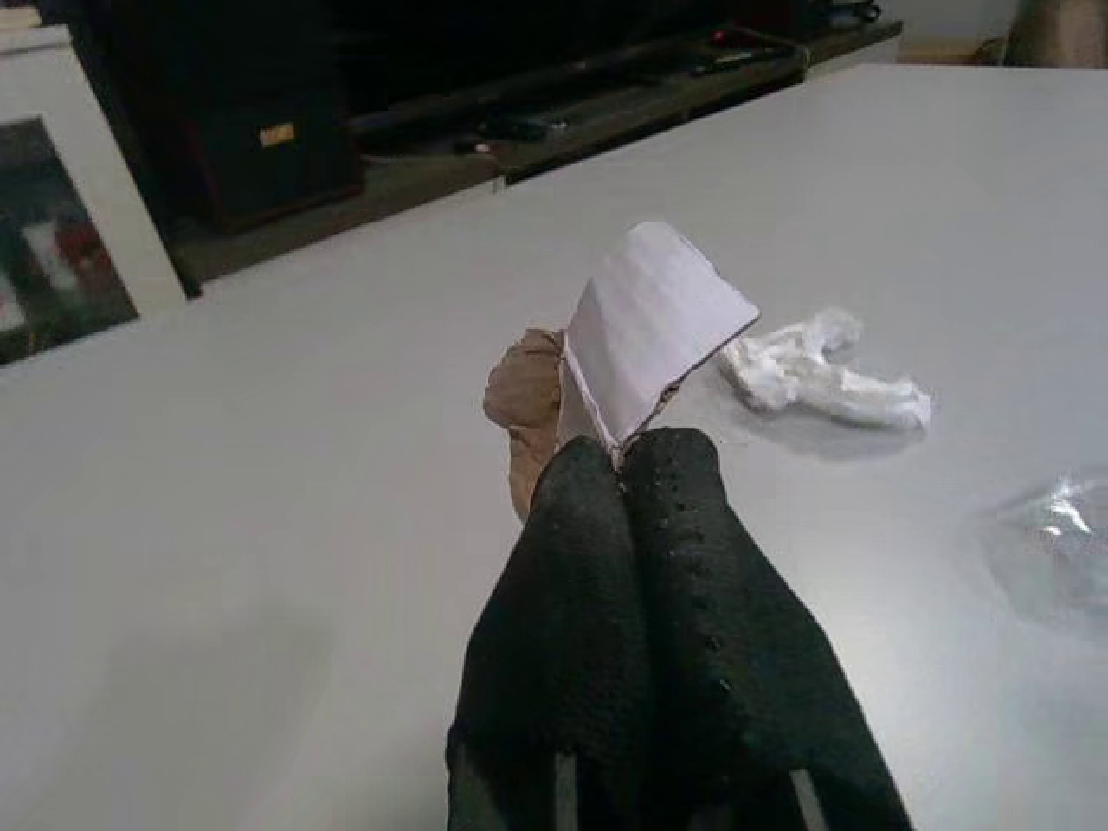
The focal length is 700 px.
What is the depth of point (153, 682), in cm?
24.1
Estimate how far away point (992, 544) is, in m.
0.249
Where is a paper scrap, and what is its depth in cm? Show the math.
Location: (644, 328)
Endpoints: (559, 407), (708, 259)
Apparent span = sqrt((708 - 559)^2 + (407 - 259)^2) = 210 px
Real span ≈ 3.6 cm
Distance from the camera = focal length * real span / apparent span = 700 * 3.6 / 210 = 12.0 cm
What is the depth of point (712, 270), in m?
0.111
